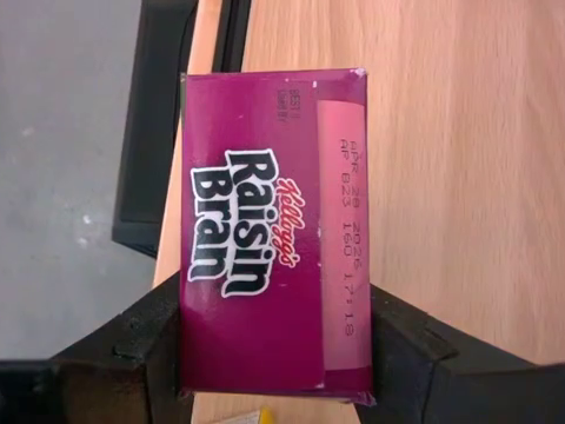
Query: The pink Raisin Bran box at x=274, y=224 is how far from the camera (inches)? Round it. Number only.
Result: 3
